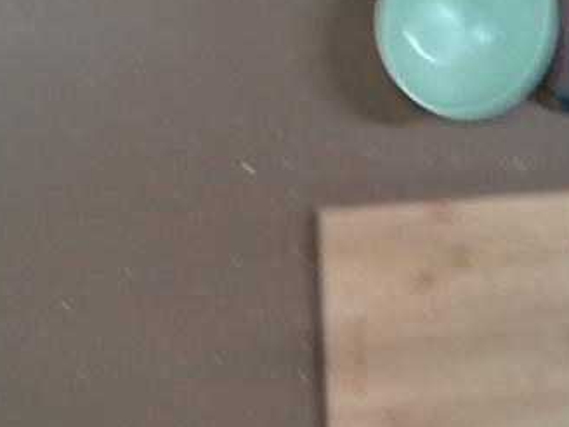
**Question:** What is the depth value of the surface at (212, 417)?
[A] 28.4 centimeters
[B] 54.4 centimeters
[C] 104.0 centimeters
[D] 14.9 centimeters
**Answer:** B

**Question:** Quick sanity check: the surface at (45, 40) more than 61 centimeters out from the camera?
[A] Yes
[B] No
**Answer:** B

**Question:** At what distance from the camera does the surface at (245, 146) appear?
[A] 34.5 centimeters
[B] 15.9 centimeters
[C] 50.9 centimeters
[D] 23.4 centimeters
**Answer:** C

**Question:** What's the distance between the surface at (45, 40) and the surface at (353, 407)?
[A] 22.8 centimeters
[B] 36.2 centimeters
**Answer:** B

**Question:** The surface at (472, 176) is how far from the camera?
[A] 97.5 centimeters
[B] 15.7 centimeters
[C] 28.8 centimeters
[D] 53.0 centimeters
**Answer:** D

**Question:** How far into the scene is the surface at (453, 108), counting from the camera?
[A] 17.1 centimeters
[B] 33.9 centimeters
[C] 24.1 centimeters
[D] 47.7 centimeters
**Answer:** D

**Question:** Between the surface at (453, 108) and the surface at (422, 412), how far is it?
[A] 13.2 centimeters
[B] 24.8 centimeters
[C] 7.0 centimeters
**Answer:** B

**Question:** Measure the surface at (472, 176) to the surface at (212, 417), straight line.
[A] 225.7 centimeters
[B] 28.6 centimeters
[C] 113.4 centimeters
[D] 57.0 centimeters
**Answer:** B

